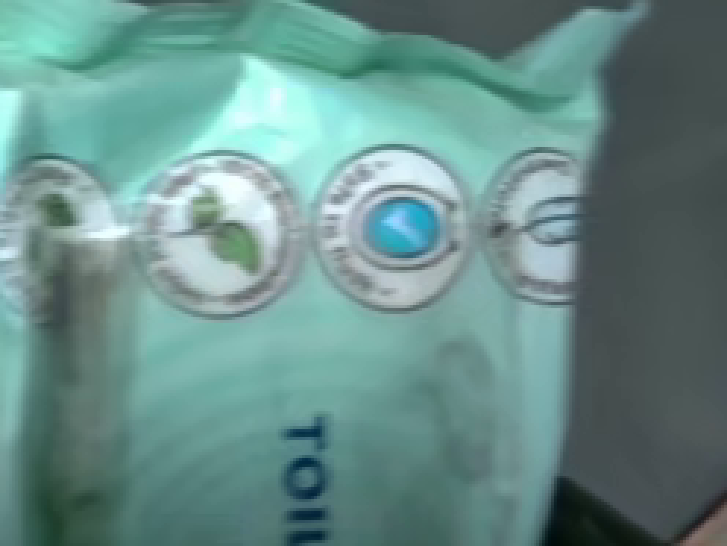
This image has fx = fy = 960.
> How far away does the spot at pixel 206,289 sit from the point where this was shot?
That's 0.080 m.
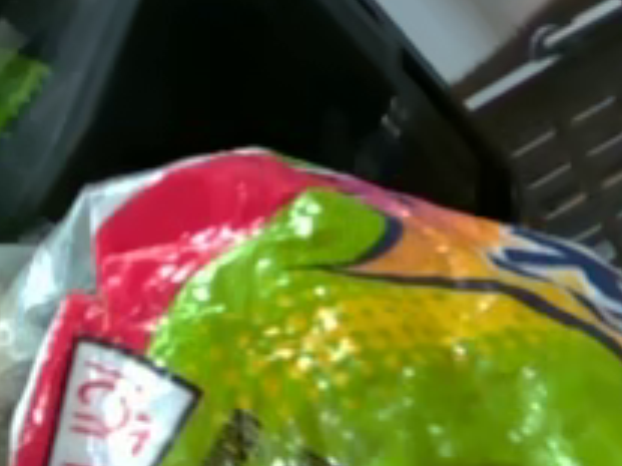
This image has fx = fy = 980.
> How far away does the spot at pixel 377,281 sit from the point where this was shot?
That's 0.067 m.
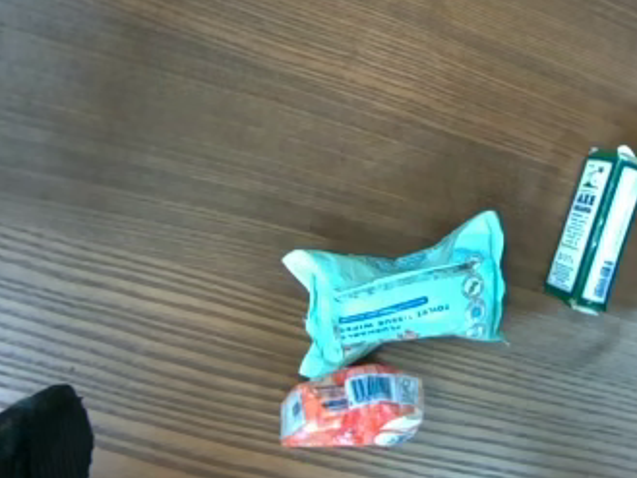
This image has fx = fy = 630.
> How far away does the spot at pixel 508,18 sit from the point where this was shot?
That's 0.358 m.
